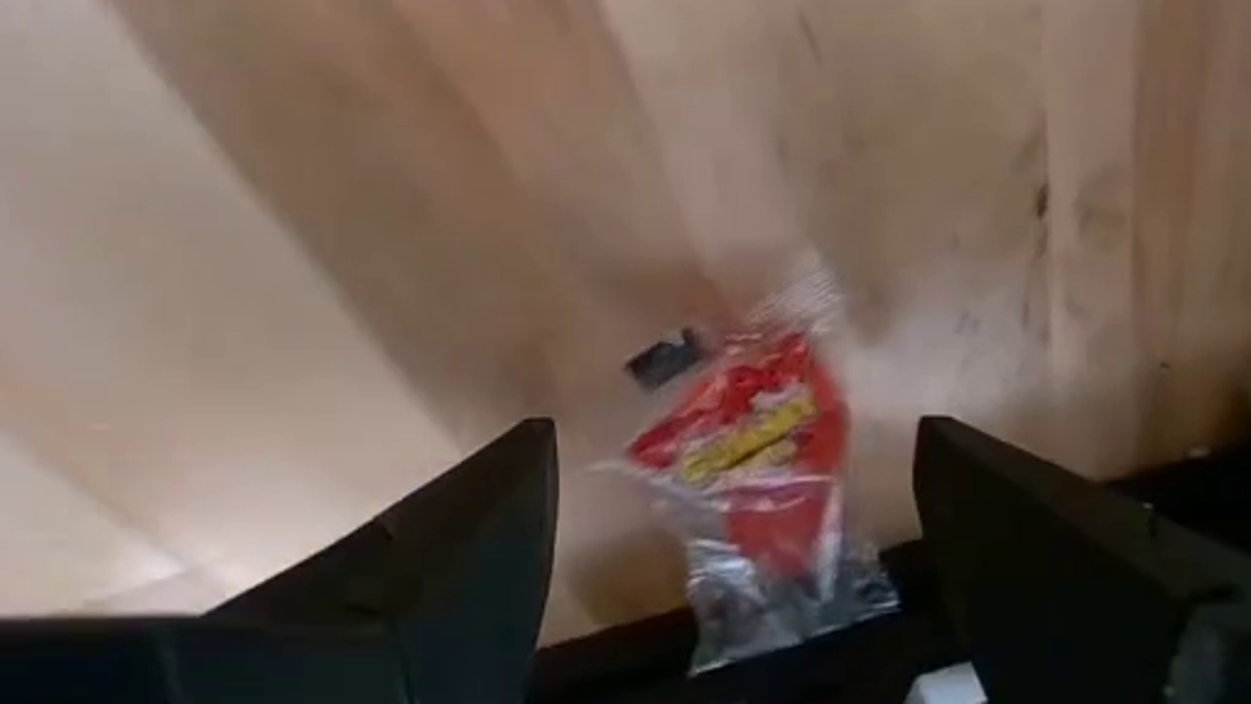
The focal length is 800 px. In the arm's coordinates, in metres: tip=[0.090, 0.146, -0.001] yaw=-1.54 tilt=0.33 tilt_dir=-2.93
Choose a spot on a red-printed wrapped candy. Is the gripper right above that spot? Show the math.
Red-printed wrapped candy: pixel (749, 450)
Spot straight below the gripper: (743, 407)
Offset right in the image ≈ 0.002 m
Offset up in the image ≈ -0.009 m
Image right, in the arm's axes = (cos(yaw), sin(yaw)) = (cos(-1.54), sin(-1.54)) = (0.031, -1.000)
Image up, in the arm's axes = (-sin(yaw), cos(yaw)) = (1.000, 0.031)
Move = offset right × image right + offset up × image up = 0.002 × (0.031, -1.000) + (-0.009) × (1.000, 0.031) = (-0.009, -0.002) m
Target = tip + move = (0.090, 0.146) + (-0.009, -0.002) = (0.081, 0.144) m
Distance to move = √((-0.009)² + (-0.002)²) = 0.009 m
Lined up (within 0.02 m)? 0.009 < 0.02, so yes
